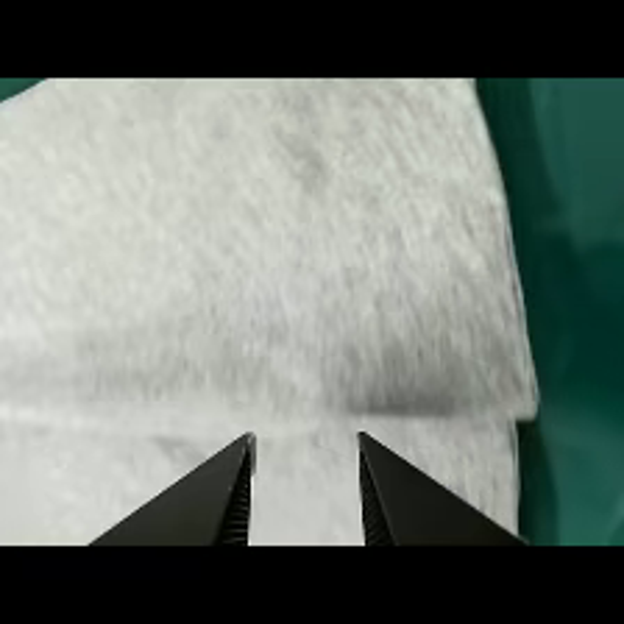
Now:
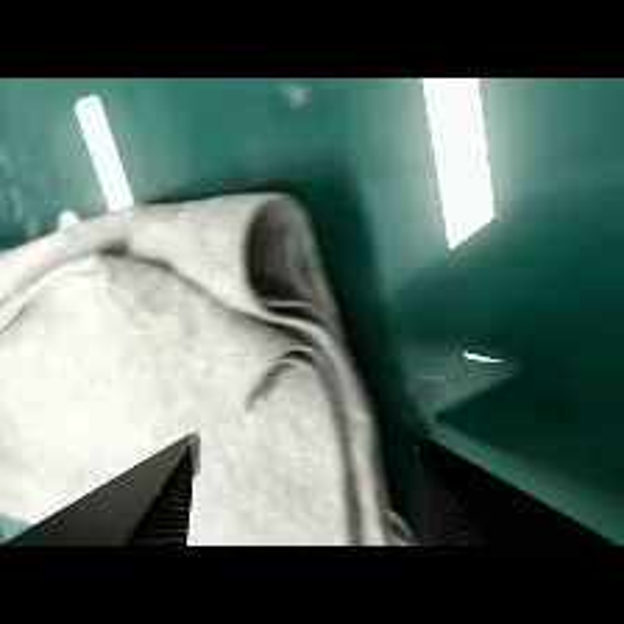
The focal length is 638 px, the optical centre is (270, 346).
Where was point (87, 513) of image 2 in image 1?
on the gripper
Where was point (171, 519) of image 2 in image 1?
on the gripper
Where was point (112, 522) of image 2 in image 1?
on the gripper
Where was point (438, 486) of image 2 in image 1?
on the gripper
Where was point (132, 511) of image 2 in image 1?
on the gripper
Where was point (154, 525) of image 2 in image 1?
on the gripper
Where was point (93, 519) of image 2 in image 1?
on the gripper
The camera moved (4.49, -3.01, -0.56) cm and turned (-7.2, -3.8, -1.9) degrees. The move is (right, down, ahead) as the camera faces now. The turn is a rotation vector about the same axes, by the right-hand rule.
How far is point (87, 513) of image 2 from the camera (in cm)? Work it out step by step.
Match in image 1: it moves with the camera, so can't triangulate
Depth ≈ 12.0 cm
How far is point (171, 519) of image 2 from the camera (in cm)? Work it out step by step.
Match in image 1: it moves with the camera, so can't triangulate
Depth ≈ 14.4 cm
